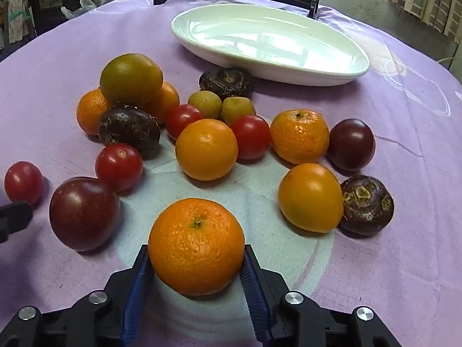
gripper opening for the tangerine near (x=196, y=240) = 0.042 m
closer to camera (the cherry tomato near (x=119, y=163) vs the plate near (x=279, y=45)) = The cherry tomato
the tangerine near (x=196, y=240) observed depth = 0.095 m
